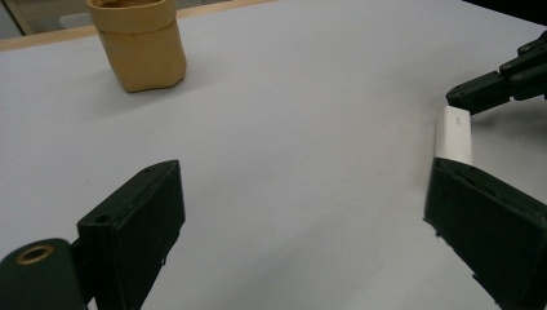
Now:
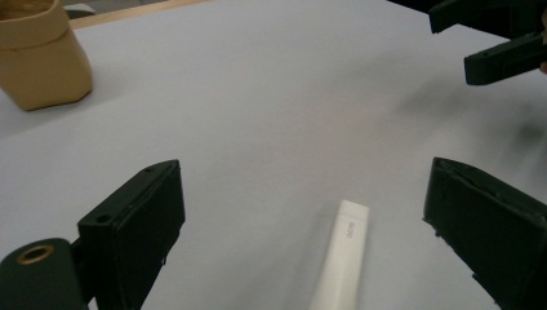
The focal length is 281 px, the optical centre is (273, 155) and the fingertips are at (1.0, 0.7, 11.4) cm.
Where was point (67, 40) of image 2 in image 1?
[173, 29]
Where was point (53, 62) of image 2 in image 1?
[159, 49]
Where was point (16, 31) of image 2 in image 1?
[137, 18]
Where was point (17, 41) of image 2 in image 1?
[135, 27]
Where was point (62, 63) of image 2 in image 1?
[166, 50]
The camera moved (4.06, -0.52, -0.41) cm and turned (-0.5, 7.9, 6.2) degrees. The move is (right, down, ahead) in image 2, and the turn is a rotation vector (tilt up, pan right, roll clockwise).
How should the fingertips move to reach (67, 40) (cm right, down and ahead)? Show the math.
In image 1: (173, 29)
Lens distortion: small
Without the rotation = (173, 29) rotated by (0.5, -7.9, -6.2) degrees = (112, 32)
Parallax in x = 112 - 67 = 45 px
Pixels from centre = 112 - 273 = -161 px
Depth = (focal length * move right - pixels from centre * move ahead) / parallax = (281 * 4.06 - (-161) * (-0.41)) / 45 = (1140.86 - 66.01) / 45 = 1074.85 / 45 = 23.9 cm
Right of the camera: about -17.8 cm
Down from the camera: about -9.8 cm
Offset = (right, down, depth) - fingertips = (-17.8, -9.8, 23.9) - (1.0, 0.7, 11.4) = (-18.8, -10.5, 12.5) cm
Would closing now pinch that exact spot? no
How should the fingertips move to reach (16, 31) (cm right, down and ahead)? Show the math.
In image 1: (137, 18)
Lens distortion: small
Without the rotation = (137, 18) rotated by (0.5, -7.9, -6.2) degrees = (69, 22)
Parallax in x = 69 - 16 = 53 px
Pixels from centre = 69 - 273 = -204 px
Depth = (focal length * move right - pixels from centre * move ahead) / parallax = (281 * 4.06 - (-204) * (-0.41)) / 53 = (1140.86 - 83.64) / 53 = 1057.22 / 53 = 19.9 cm
Right of the camera: about -18.4 cm
Down from the camera: about -8.9 cm
Offset = (right, down, depth) - fingertips = (-18.4, -8.9, 19.9) - (1.0, 0.7, 11.4) = (-19.4, -9.6, 8.5) cm
Would closing now pinch that exact spot? no
